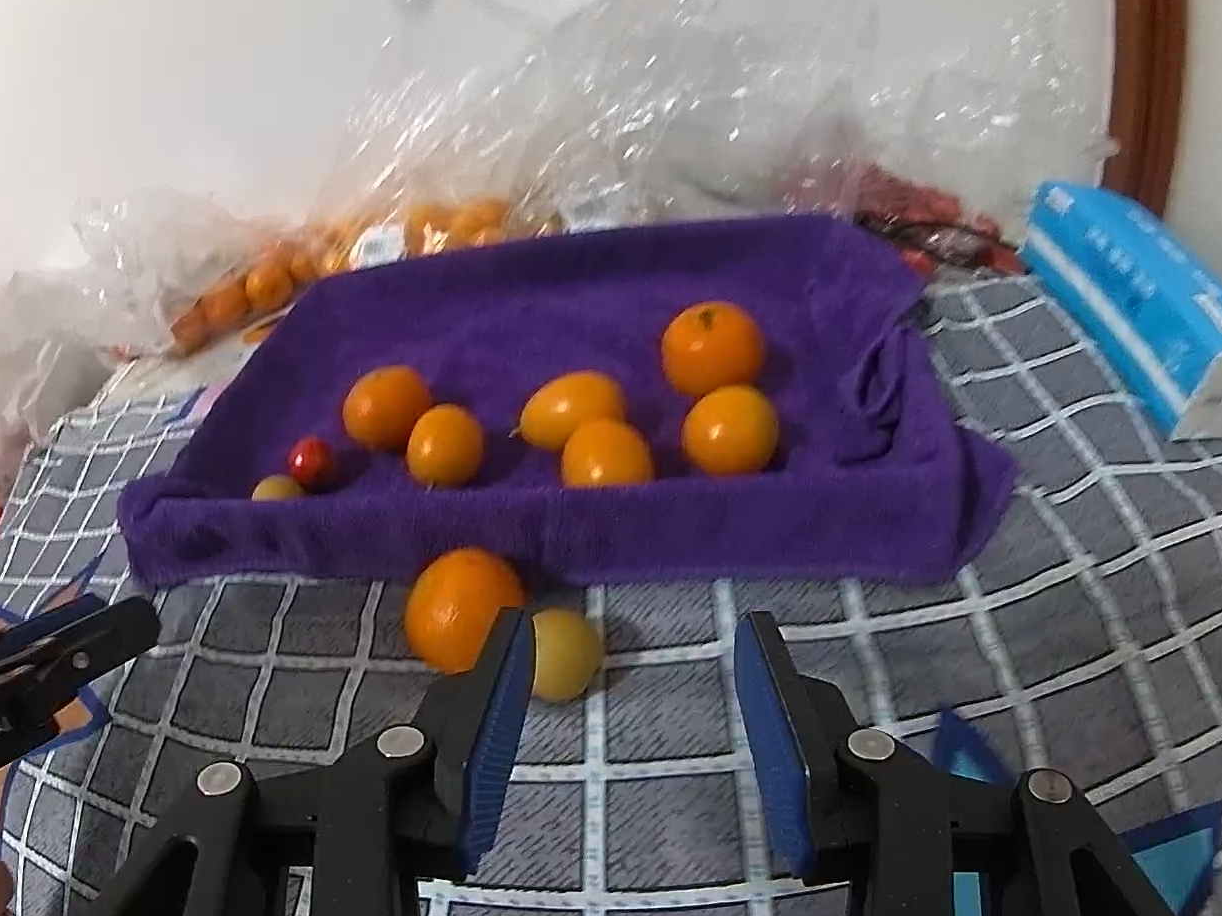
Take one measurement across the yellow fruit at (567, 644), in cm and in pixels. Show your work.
Physical size ≈ 2.8 cm
Edge pixels: (567, 607), (568, 702)
Size in pixels = sqrt((568 - 567)^2 + (702 - 607)^2) = 95 px
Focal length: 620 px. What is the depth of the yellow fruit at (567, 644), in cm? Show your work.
Distance from the camera = focal length * physical size / size in pixels = 620 * 2.8 / 95 = 18.3 cm
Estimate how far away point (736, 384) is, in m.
0.24
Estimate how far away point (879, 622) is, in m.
0.18
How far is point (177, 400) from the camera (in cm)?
34.7
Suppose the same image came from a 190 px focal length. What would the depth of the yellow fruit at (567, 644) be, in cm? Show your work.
Distance from the camera = focal length * physical size / size in pixels = 190 * 2.8 / 95 = 5.6 cm
